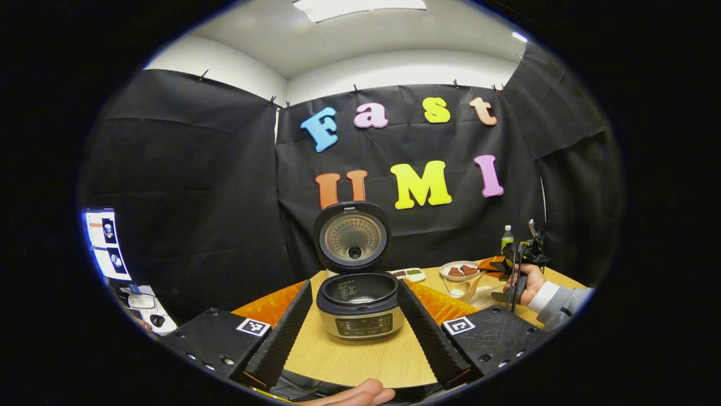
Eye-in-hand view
**nearer the camera? the rice cooker at (360, 307) or the spot at pixel (310, 92)**
Looking at the rice cooker at (360, 307) and the spot at pixel (310, 92), what sits nearer the lens is the rice cooker at (360, 307).

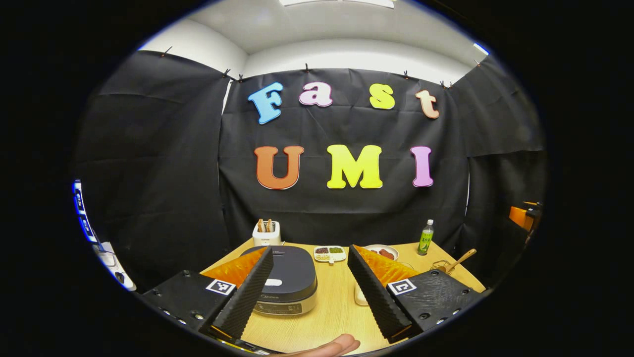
**nearer the camera? the spot at pixel (343, 207) or the dark-lidded rice cooker at (284, 285)**
Looking at the spot at pixel (343, 207) and the dark-lidded rice cooker at (284, 285), what sits nearer the lens is the dark-lidded rice cooker at (284, 285).

